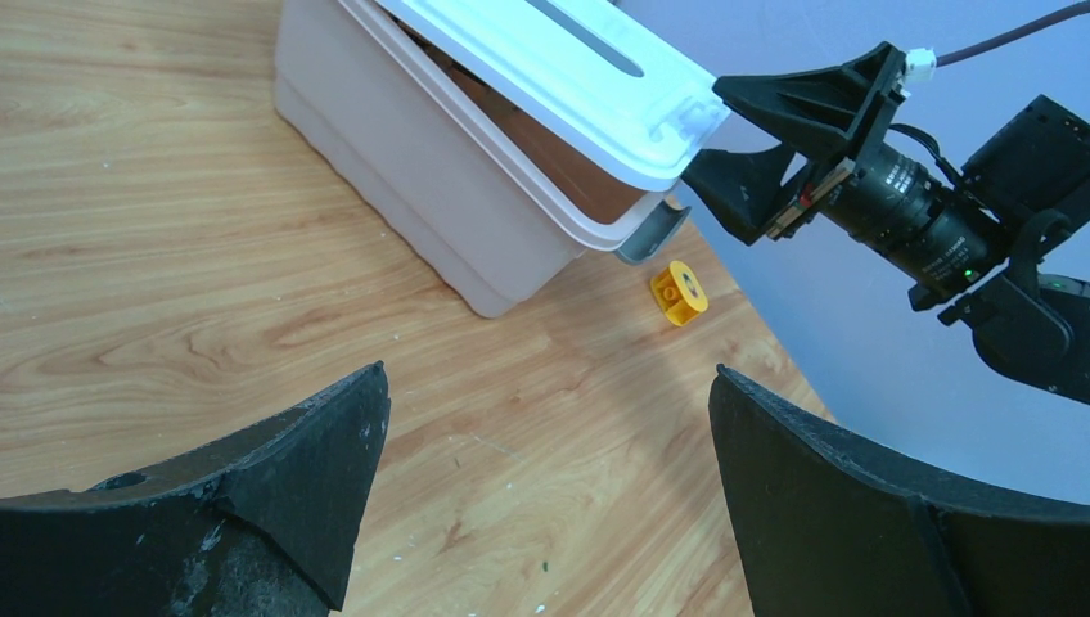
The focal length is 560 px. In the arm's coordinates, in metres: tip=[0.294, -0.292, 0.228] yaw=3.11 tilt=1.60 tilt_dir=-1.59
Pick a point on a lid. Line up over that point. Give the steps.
Lid: at (615, 90)
Going straight down, the gripper lands at: (326, 573)
Error right in the picture ≈ 0.053 m
Error up in the picture ≈ 0.231 m
Picture right, in the arm's axes = (cos(yaw), sin(yaw)) = (cos(3.11), sin(3.11)) = (-1.000, 0.032)
Picture up, in the arm's axes = (-sin(yaw), cos(yaw)) = (-0.032, -1.000)
Move = error right · picture right + error up · picture up = 0.053 · (-1.000, 0.032) + 0.231 · (-0.032, -1.000) = (-0.060, -0.229) m
Target = tip + move = (0.294, -0.292) + (-0.060, -0.229) = (0.234, -0.521) m
Distance to move = √((-0.060)² + (-0.229)²) = 0.237 m
Already lined up (within 0.02 m)? 0.237 ≥ 0.02, so no
